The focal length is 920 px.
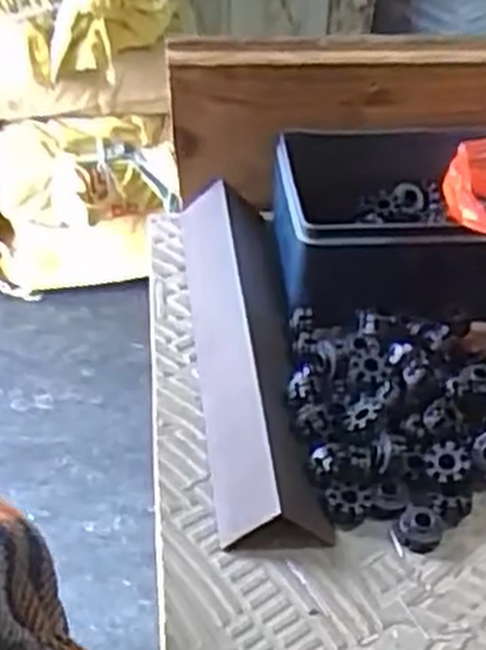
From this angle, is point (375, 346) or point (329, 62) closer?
point (375, 346)

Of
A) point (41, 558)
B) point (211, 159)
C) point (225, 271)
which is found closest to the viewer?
point (41, 558)

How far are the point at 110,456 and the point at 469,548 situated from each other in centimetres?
116.9

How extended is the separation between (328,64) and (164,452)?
236 millimetres

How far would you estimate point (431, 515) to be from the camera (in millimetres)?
391

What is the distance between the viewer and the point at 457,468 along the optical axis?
399 mm

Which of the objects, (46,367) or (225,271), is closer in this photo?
(225,271)

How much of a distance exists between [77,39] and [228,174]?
3.546 ft

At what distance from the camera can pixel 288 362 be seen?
463mm

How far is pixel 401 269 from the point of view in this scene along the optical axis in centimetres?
47.8

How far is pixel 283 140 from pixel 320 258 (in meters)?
0.087

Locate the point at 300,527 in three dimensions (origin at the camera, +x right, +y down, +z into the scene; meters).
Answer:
(0.025, 0.086, 0.384)

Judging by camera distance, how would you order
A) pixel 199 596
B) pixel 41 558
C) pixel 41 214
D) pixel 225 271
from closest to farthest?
pixel 41 558, pixel 199 596, pixel 225 271, pixel 41 214

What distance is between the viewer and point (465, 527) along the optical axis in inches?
15.75

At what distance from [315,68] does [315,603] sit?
0.979 feet

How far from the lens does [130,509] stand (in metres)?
1.435

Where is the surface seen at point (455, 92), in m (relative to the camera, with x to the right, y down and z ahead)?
(0.118, -0.125, 0.535)

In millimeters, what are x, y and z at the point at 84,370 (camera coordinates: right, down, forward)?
(-295, 88, 1739)

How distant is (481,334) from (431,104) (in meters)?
0.134

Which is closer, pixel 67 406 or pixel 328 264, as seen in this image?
pixel 328 264

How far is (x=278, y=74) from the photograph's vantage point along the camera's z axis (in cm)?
53.4

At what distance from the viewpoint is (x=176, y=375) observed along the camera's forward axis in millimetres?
470

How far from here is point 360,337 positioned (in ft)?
1.491
